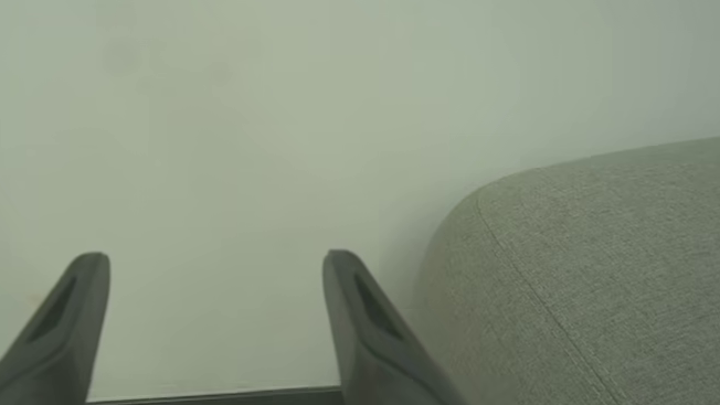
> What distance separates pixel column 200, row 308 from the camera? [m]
Maybe 0.530 metres.
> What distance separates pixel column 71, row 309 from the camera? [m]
Maybe 0.081 metres.
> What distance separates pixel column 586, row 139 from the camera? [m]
Maybe 0.489 metres.
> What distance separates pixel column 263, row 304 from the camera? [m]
Maybe 0.535 metres.
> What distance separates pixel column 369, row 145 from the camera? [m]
Maybe 0.476 metres.
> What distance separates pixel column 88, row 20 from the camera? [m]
Maybe 0.404 metres.
